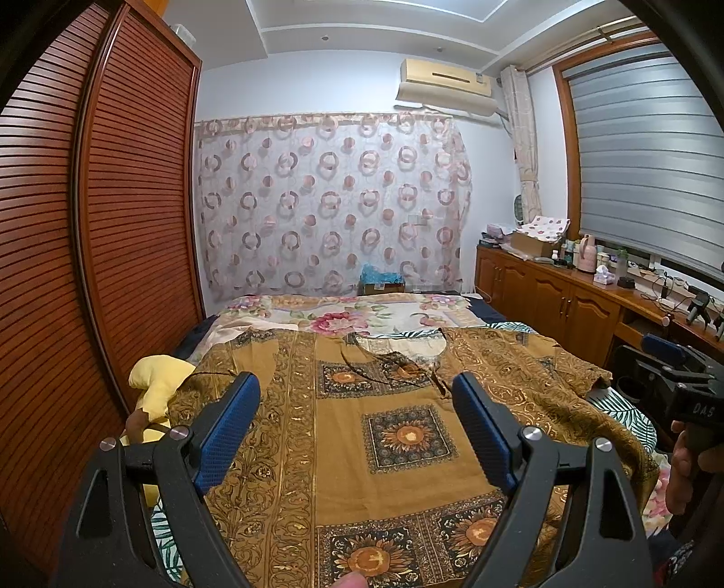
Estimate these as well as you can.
**Question:** What depth would a depth sensor at the camera report for pixel [359, 168] in feet? Leave out the unit.
**Answer:** 6.5

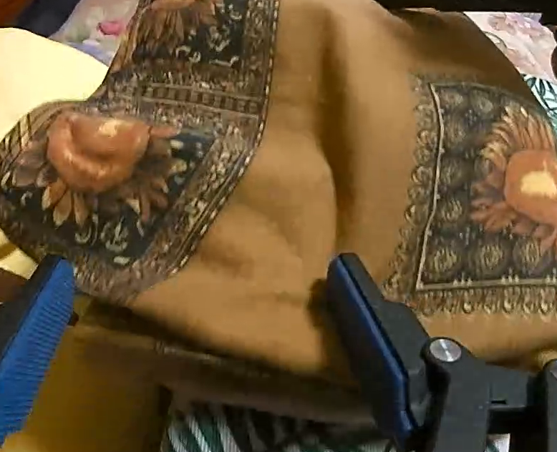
**Question:** What depth would a depth sensor at the camera report for pixel [350, 446] in feet? Leave out the unit.
**Answer:** 0.4

